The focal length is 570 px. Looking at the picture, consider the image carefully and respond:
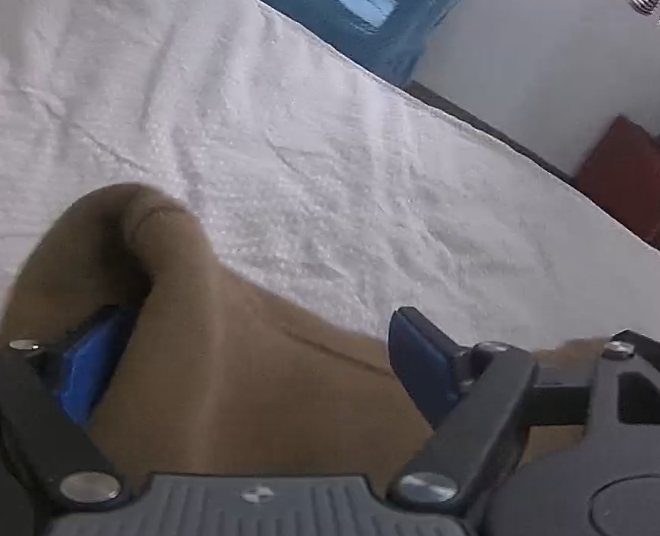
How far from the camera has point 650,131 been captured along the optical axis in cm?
226.5

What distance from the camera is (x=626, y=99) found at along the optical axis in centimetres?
218.8

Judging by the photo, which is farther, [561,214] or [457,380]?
[561,214]

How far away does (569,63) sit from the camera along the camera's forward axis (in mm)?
2121

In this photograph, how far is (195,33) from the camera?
13.33 inches

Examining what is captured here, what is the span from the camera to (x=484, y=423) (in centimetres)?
8.0

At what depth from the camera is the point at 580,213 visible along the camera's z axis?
1.566ft

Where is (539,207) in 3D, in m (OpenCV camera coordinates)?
(0.173, -0.045, 0.448)

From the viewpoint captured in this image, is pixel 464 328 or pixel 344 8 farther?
pixel 344 8

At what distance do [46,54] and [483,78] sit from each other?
2.191 metres

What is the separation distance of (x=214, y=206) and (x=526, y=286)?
210 mm

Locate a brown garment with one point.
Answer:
[139, 240]

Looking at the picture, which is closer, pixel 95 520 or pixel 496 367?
pixel 95 520

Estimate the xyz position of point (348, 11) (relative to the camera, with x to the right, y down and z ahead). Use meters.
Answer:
(0.055, -0.624, 1.309)

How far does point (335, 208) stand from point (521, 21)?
2.098 metres

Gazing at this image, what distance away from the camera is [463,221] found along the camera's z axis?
376 mm

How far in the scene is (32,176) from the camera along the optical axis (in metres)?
0.224

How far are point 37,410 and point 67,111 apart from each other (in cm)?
22.4

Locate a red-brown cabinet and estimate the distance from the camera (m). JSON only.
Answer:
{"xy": [636, 170], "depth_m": 2.038}
